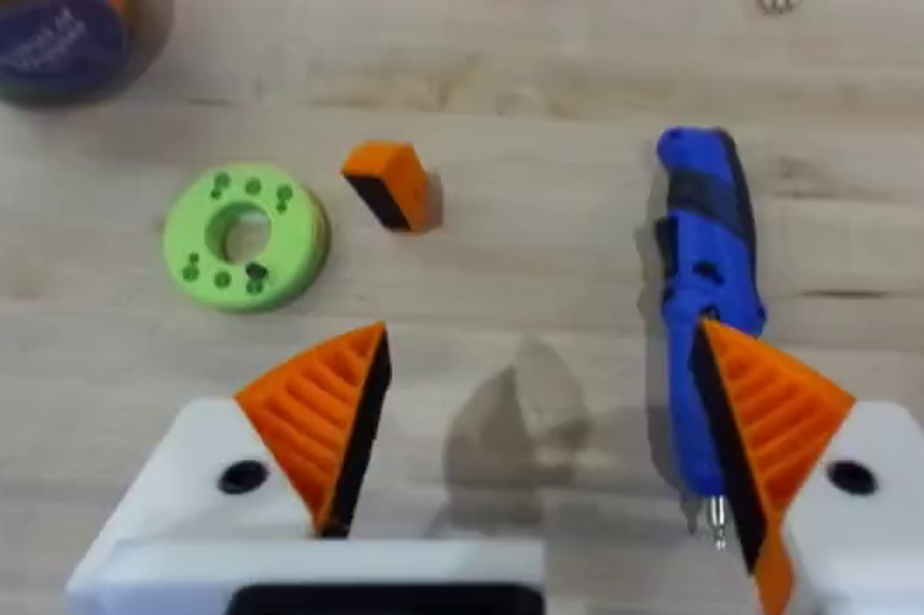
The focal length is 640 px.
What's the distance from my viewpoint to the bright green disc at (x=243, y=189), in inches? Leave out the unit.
14.5
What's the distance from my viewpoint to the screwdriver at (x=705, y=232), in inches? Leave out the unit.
13.3
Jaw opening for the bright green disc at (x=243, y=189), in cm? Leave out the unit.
8.5
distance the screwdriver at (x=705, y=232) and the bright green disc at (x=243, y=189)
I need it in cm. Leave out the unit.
26.2
